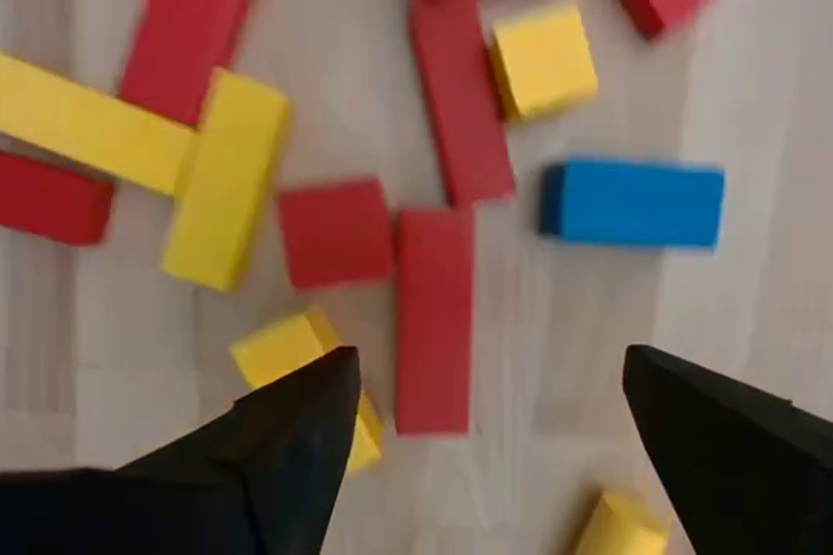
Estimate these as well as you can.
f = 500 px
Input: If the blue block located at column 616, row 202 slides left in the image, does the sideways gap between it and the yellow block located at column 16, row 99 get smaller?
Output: Yes
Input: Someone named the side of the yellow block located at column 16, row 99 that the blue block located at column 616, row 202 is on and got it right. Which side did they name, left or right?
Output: Right
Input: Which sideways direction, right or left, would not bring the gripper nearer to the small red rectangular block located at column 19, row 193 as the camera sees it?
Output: Right
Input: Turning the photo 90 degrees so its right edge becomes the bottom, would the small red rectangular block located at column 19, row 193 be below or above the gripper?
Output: Above
